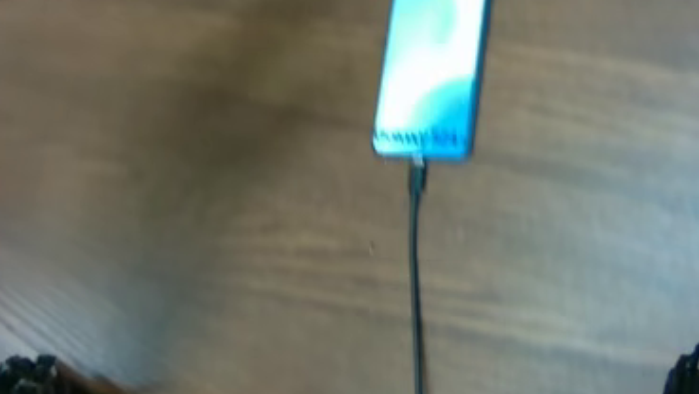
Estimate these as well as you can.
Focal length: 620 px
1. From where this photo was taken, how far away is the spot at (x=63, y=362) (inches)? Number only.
23.9
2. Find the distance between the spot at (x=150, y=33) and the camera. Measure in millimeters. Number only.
608
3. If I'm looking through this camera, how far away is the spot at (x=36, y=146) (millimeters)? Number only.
683
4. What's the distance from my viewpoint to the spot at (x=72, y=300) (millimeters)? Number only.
616
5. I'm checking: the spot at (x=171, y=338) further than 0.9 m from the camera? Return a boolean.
False
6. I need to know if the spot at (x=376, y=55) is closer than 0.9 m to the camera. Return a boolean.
True
